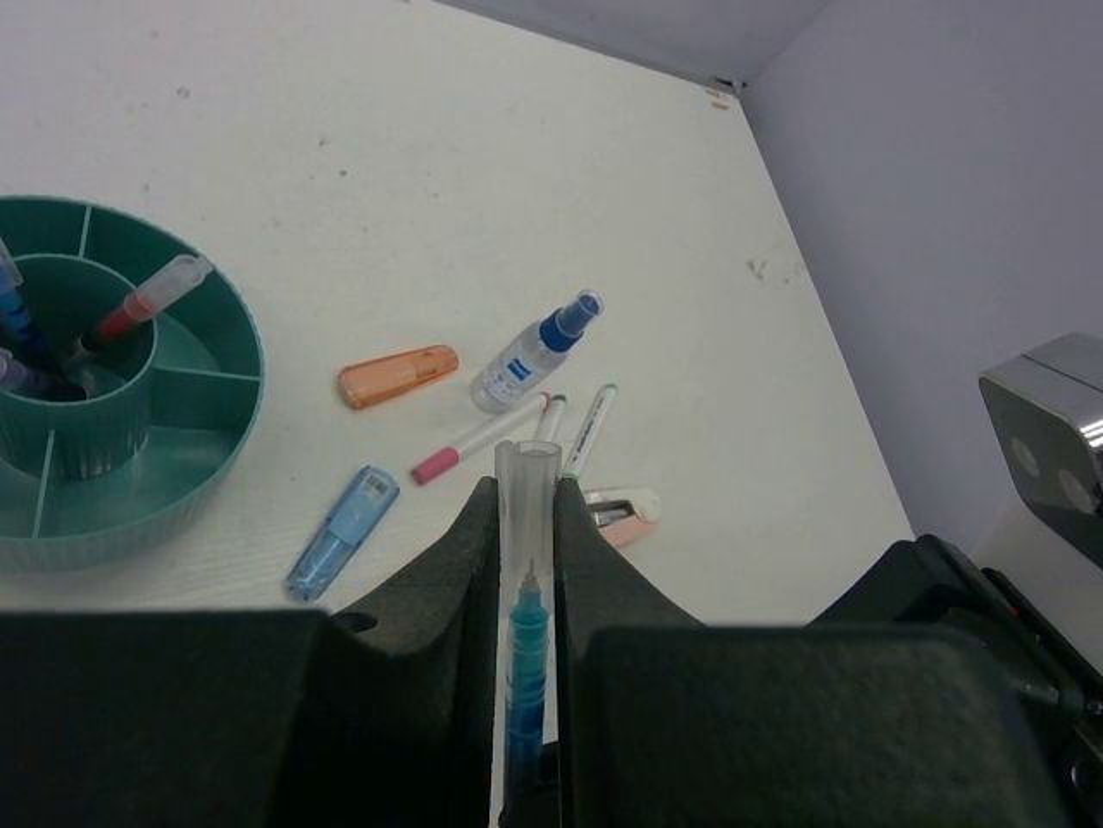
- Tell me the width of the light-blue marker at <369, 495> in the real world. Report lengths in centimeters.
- Close to 2.3 centimeters.
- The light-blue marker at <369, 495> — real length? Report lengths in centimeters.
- My estimate is 8.5 centimeters.
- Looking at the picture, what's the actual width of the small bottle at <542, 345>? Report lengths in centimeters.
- Looks like 2.9 centimeters.
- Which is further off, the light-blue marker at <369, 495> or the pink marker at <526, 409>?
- The pink marker is further.
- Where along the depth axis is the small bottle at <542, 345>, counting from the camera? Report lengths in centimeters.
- Close to 40.4 centimeters.
